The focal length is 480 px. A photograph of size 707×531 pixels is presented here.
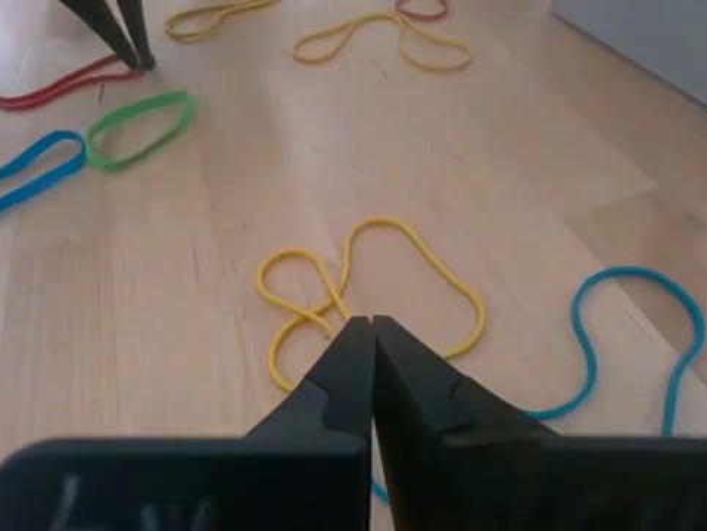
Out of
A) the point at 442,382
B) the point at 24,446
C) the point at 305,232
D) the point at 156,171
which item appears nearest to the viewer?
the point at 442,382

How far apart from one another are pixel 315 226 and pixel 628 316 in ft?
0.410

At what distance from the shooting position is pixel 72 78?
307mm

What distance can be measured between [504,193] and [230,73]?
0.187m

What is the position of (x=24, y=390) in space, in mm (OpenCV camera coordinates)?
(-122, 46, 169)

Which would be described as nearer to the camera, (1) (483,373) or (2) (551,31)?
(1) (483,373)

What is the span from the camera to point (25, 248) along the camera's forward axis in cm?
21.4

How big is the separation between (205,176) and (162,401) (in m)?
0.118

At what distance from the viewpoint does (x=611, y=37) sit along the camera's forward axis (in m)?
0.267

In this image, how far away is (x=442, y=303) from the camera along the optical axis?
183 millimetres

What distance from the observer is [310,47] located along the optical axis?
1.005ft

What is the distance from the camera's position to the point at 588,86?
0.260 metres

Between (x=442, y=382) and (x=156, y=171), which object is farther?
(x=156, y=171)

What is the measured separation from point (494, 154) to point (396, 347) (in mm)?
171

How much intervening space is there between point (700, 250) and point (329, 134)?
0.558 feet

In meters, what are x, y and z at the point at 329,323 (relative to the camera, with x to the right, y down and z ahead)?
(-0.009, 0.022, 0.180)

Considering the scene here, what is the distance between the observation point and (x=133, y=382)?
169 millimetres

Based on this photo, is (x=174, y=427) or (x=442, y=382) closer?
(x=442, y=382)

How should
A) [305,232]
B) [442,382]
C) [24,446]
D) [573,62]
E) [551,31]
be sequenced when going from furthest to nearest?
[551,31], [573,62], [305,232], [24,446], [442,382]

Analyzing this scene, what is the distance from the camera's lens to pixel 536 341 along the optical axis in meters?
0.171

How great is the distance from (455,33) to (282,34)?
0.114 m

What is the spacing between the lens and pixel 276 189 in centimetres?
22.8

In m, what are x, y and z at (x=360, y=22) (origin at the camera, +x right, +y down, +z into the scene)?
(0.004, -0.163, 0.322)
